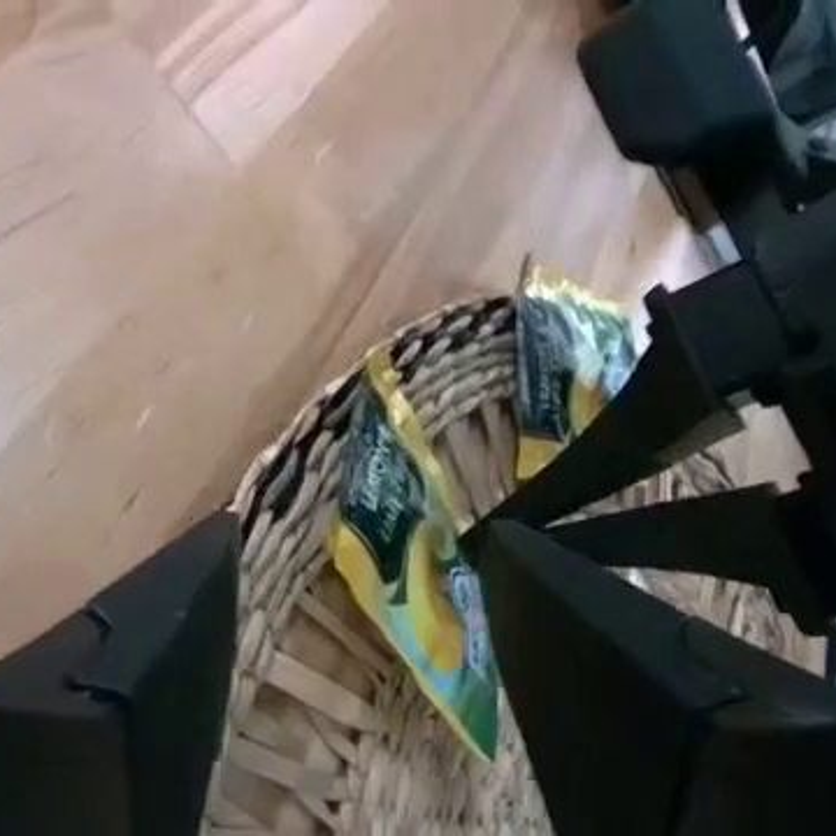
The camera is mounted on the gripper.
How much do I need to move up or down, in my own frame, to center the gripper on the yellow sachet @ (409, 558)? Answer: down: 3 centimeters
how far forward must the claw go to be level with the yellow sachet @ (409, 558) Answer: approximately 5 centimeters
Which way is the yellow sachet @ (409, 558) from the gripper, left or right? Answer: right
